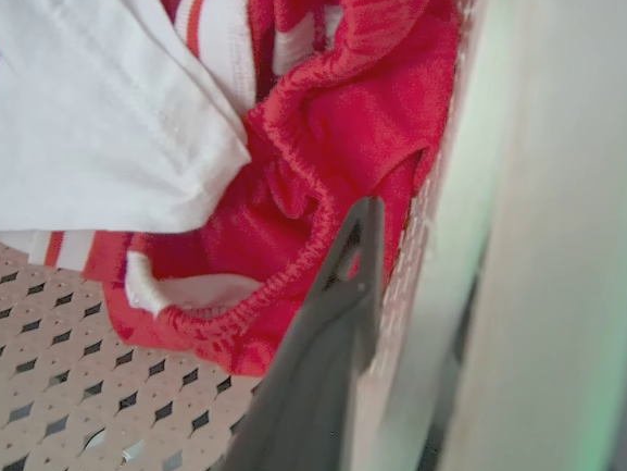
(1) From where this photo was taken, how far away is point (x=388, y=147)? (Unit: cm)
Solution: 17 cm
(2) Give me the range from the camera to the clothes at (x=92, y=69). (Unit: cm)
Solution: 18 cm
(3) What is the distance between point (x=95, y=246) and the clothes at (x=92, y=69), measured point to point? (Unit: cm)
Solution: 6 cm
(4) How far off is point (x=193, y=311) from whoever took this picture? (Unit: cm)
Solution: 19 cm
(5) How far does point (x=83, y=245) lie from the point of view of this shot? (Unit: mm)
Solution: 199 mm
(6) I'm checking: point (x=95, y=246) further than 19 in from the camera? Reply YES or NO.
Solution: NO
